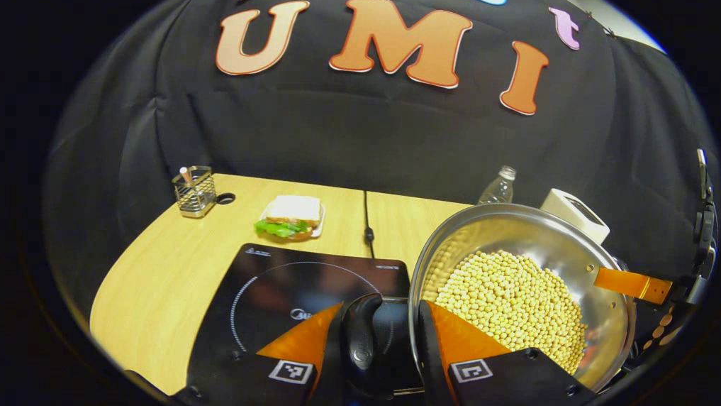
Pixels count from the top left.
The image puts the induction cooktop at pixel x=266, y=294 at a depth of 25.9 centimetres.
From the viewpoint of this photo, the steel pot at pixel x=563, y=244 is 19.8 centimetres away.
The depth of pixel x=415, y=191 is 73.1 centimetres.
